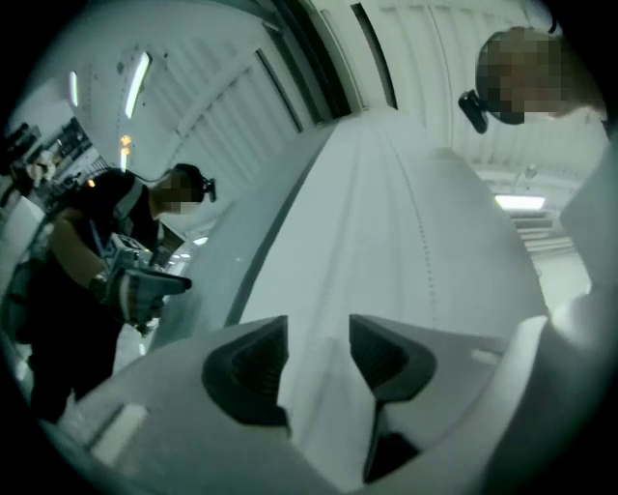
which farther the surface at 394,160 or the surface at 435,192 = surface at 394,160
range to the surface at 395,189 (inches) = 8.7
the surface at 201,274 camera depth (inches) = 12.5
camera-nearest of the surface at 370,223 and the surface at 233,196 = surface at 370,223
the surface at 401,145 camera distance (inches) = 12.1
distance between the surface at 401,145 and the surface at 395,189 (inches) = 8.4
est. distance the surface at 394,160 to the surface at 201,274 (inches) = 21.4
